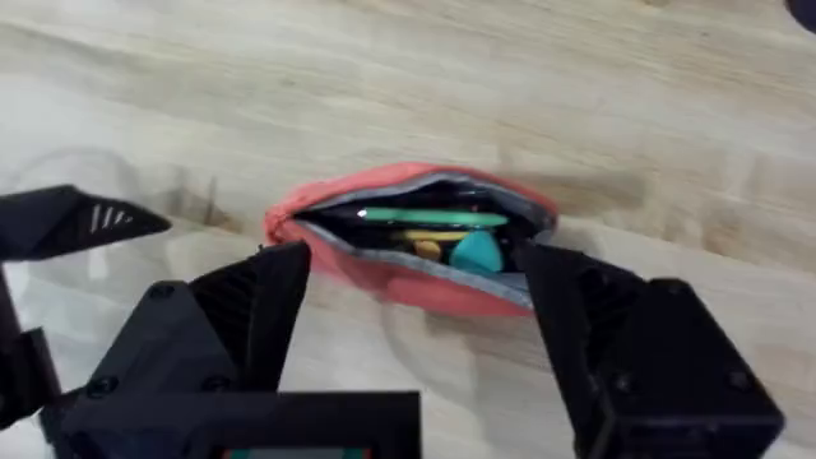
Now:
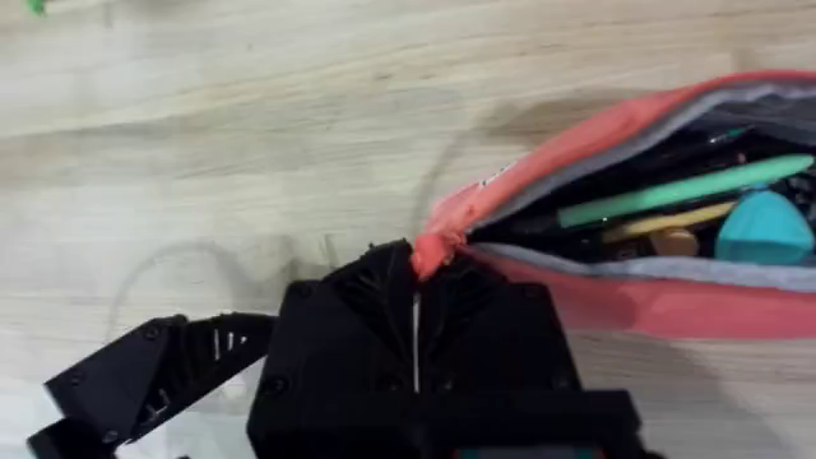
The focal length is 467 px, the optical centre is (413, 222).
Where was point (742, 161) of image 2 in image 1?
[474, 210]
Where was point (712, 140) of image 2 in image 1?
[459, 193]
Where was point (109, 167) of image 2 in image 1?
[49, 69]
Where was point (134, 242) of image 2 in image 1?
[51, 135]
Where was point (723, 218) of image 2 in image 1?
[458, 241]
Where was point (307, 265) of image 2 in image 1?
[191, 194]
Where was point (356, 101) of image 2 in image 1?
[265, 91]
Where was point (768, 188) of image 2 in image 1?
[484, 229]
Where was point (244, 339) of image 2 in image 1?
[129, 220]
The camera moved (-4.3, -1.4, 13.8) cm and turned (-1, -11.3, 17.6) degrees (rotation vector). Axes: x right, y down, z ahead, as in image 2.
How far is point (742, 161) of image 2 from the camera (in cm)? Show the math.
Same point in image 1: (474, 210)
Lens distortion: small
With the camera's turn undone = (474, 210) rotated by (1, 11.3, -17.6) degrees = (562, 168)
Parallax in x = 562 - 742 = -180 px
Pixels from centre = 562 - 413 = 149 px
Depth = (focal length * move right - pixels from centre * move ahead) / parallax = (467 * (-4.3) - 149 * 13.8) / (-180) = (-2008.1 - 2056.2) / (-180) = -4064.3 / (-180) = 22.6 cm
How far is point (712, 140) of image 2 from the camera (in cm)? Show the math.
Same point in image 1: (459, 193)
Lens distortion: small
With the camera's turn undone = (459, 193) rotated by (1, 11.3, -17.6) degrees = (541, 156)
Parallax in x = 541 - 712 = -171 px
Pixels from centre = 541 - 413 = 128 px
Depth = (focal length * move right - pixels from centre * move ahead) / parallax = (467 * (-4.3) - 128 * 13.8) / (-171) = (-2008.1 - 1766.4) / (-171) = -3774.5 / (-171) = 22.1 cm
